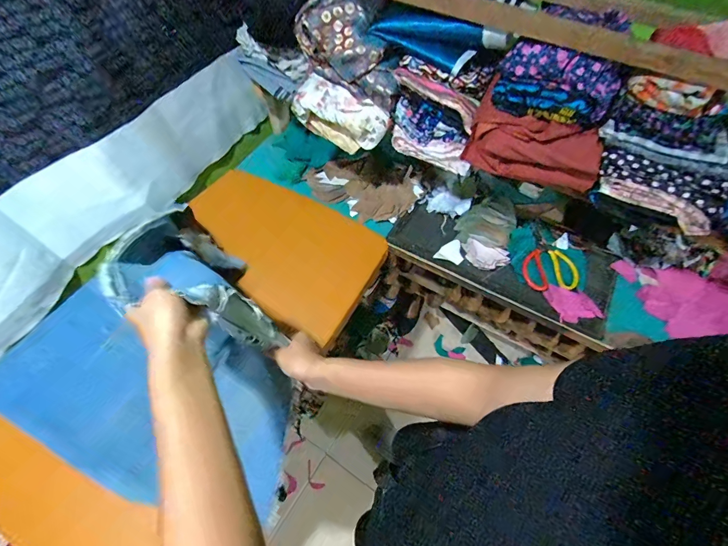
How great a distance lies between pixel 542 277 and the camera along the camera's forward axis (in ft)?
2.72

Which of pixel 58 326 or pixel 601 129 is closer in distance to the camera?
pixel 601 129

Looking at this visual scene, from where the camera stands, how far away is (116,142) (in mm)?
840

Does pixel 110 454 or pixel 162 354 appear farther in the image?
pixel 110 454

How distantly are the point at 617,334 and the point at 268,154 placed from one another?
104.9 centimetres

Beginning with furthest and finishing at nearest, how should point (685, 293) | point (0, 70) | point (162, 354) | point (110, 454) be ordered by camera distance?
point (685, 293) → point (0, 70) → point (110, 454) → point (162, 354)

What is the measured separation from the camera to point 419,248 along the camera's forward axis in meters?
0.89

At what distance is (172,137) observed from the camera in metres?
0.91

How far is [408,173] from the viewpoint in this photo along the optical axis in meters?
0.99

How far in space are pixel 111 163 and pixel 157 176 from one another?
0.337 feet

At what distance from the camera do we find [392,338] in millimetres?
1435

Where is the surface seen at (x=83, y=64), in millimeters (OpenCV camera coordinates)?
(-530, -393, 670)

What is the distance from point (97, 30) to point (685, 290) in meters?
1.37

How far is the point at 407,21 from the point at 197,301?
59.9 cm

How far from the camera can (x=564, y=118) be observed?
573 mm

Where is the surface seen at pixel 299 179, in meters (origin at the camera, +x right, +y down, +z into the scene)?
(-0.189, -0.275, 1.044)

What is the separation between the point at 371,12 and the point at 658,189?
586 mm

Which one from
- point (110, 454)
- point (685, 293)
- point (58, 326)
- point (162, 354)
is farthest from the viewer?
point (685, 293)

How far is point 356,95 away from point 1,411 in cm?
83.8

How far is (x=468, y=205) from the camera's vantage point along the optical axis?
2.953 feet

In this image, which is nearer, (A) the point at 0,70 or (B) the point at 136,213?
(A) the point at 0,70

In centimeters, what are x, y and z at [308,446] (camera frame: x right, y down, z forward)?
(-19.1, 59.5, 121.2)

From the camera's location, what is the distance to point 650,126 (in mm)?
555
